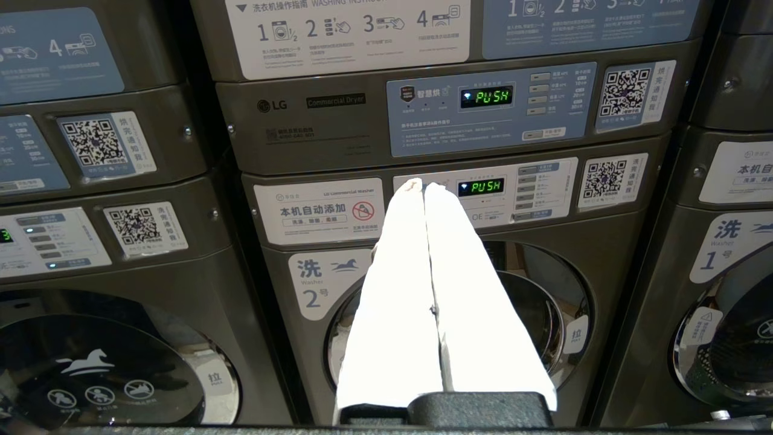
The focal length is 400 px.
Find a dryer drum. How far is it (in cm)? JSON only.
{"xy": [103, 358], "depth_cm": 74.3}
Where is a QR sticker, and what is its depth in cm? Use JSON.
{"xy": [624, 94], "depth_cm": 55.2}
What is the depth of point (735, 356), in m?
0.83
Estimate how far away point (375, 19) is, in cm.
46.9
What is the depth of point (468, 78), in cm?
51.1
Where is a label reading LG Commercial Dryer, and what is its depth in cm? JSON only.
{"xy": [307, 37], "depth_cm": 47.5}
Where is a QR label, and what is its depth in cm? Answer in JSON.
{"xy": [143, 222], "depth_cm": 59.4}
